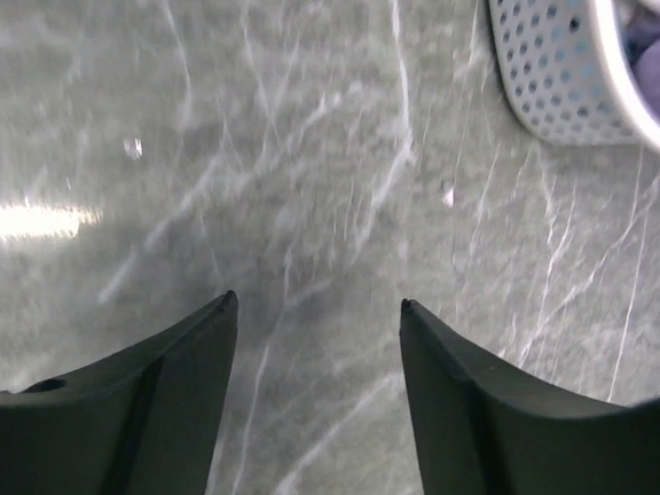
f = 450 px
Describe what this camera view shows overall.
Two dark gripper fingers reach in from the bottom of the view over a grey, marble-patterned surface with pale veins. A light-coloured container with small holes is partly visible at the top right, with something purple inside it. A bright reflection shows on the left, and a couple of small pale specks are on the surface.
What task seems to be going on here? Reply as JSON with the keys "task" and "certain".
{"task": "possibly moving items into or out of a container on the surface", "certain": false}
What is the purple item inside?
It is inside the light-coloured container with holes.
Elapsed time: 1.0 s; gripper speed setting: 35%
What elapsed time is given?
1.0 s
How far away does the grey marble table at column 257, row 149 sit from the point where this was shot? Measure in cm. Just the number.
21.9
